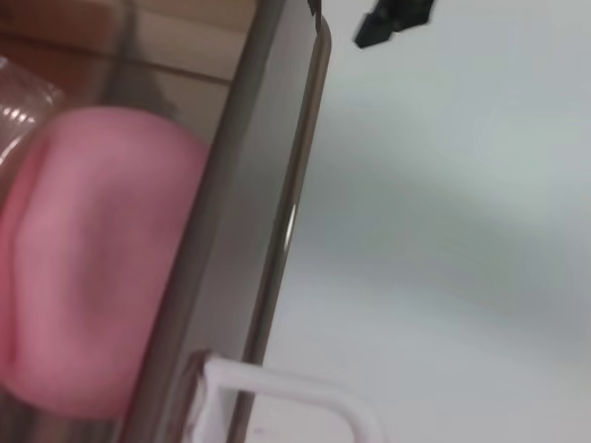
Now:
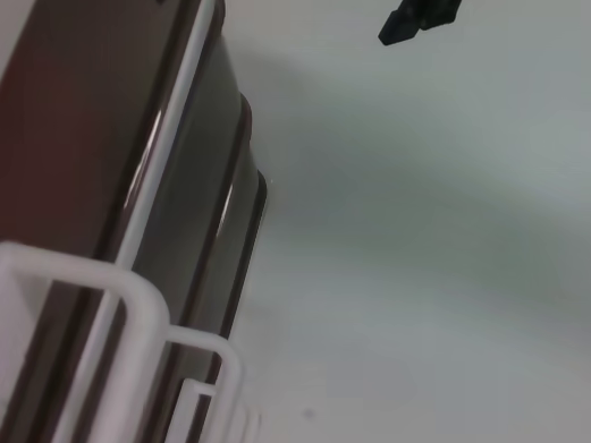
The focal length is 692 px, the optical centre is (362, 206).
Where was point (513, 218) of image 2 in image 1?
[463, 223]
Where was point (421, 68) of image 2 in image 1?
[370, 72]
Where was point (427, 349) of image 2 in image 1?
[376, 357]
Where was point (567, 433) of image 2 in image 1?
[518, 440]
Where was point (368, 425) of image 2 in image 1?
[316, 436]
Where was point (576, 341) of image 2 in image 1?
[527, 347]
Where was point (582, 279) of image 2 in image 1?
[532, 284]
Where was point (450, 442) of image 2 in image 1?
out of view
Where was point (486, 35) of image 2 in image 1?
[435, 39]
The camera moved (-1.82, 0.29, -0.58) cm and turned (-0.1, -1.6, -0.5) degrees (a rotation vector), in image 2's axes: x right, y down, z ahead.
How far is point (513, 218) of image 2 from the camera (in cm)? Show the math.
In image 1: (463, 223)
Lens distortion: small
With the camera's turn undone = (463, 223) rotated by (0.1, 1.6, 0.5) degrees = (483, 223)
Disparity in x = 483 − 513 = -30 px
Pixels from centre = 483 − 362 = 121 px
Depth = (focal length × move right − pixels from centre × move ahead) ÷ disparity = (692 × (-1.82) − 121 × (-0.58)) ÷ (-30) = (-1259.44 − (-70.18)) ÷ (-30) = -1189.26 ÷ (-30) = 39.6 cm
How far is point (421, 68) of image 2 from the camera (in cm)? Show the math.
In image 1: (370, 72)
Lens distortion: small
With the camera's turn undone = (370, 72) rotated by (0.1, 1.6, 0.5) degrees = (391, 71)
Disparity in x = 391 − 421 = -30 px
Pixels from centre = 391 − 362 = 29 px
Depth = (focal length × move right − pixels from centre × move ahead) ÷ disparity = (692 × (-1.82) − 29 × (-0.58)) ÷ (-30) = (-1259.44 − (-16.82)) ÷ (-30) = -1242.62 ÷ (-30) = 41.4 cm
